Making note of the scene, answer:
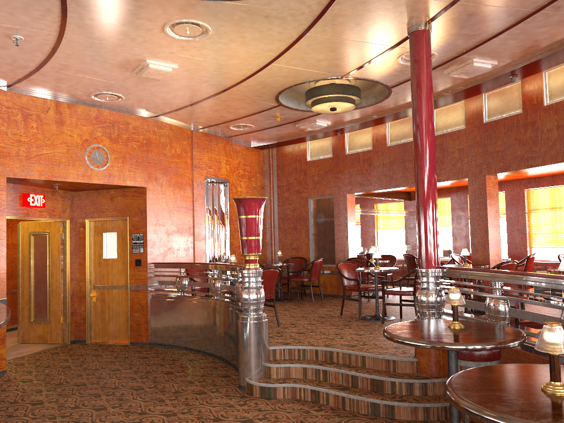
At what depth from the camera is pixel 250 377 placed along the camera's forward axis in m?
5.08

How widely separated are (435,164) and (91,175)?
15.7 feet

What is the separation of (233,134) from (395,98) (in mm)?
3322

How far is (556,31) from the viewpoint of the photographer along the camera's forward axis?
16.3 ft

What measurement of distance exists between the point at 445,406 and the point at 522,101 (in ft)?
15.0

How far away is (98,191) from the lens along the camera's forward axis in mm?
7860

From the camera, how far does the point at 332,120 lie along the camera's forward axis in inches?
331

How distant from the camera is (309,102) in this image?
6.97 metres

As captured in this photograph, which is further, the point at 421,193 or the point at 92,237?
the point at 92,237

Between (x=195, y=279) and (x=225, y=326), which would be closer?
(x=225, y=326)

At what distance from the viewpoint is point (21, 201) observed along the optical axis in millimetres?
6961

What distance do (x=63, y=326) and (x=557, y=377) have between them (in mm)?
7599

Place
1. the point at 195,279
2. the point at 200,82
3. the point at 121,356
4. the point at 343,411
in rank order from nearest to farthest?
1. the point at 343,411
2. the point at 200,82
3. the point at 121,356
4. the point at 195,279

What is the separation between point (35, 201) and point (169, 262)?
211 cm

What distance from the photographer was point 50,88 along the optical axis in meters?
6.35

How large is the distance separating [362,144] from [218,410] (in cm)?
629

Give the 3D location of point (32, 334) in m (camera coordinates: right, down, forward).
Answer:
(-4.04, 1.88, 7.91)

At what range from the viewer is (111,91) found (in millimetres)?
6527

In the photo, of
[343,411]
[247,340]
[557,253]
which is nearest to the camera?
[343,411]

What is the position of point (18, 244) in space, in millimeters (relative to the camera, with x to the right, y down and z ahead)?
(-4325, 426, 8015)

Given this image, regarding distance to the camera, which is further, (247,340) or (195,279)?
(195,279)

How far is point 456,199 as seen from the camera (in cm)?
1089

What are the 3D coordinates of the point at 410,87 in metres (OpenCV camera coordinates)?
(1.75, -1.79, 6.68)
